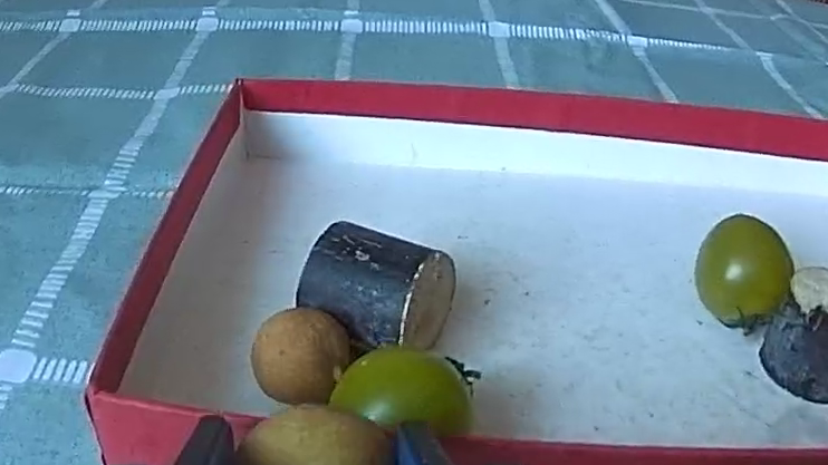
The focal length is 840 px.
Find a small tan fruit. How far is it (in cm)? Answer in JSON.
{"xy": [300, 350], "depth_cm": 20.8}
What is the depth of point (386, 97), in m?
0.33
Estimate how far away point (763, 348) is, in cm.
23.4
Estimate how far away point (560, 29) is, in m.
0.50
